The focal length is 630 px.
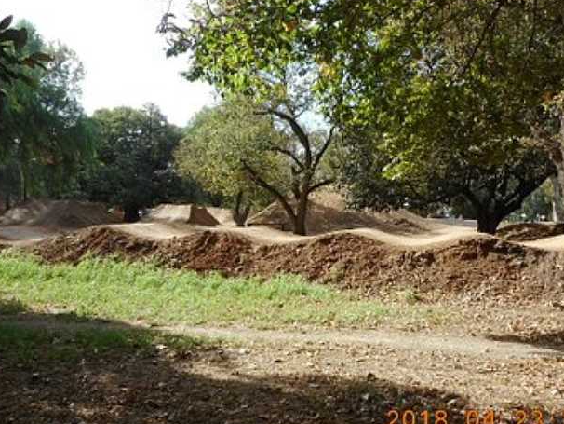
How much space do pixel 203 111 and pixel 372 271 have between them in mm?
25768

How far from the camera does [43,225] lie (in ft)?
82.1

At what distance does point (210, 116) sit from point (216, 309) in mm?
17545

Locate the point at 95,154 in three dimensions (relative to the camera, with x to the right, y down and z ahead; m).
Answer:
(-9.02, -2.79, 30.03)

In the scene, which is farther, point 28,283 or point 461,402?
point 28,283

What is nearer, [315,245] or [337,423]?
[337,423]

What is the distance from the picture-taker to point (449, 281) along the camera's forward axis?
11.4 meters

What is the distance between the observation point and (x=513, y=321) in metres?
9.31

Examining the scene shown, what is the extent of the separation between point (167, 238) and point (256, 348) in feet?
26.7

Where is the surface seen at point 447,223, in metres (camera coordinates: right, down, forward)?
(9.60, 0.63, 36.68)

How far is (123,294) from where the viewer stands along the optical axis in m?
11.1

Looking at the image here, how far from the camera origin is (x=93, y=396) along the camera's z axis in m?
4.79

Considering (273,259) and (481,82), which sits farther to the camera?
(273,259)

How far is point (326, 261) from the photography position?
12.7 meters

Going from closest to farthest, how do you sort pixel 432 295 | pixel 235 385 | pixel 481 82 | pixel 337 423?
pixel 337 423 → pixel 235 385 → pixel 481 82 → pixel 432 295

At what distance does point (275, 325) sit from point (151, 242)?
21.1 ft

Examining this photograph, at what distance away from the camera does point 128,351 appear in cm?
633

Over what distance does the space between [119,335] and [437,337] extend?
394 centimetres

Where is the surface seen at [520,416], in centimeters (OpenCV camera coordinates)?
(157, 134, 423)

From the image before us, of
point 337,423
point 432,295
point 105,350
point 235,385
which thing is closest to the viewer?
point 337,423

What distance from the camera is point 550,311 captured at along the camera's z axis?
9979mm

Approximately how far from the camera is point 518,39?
369 inches

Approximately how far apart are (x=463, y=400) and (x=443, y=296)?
263 inches
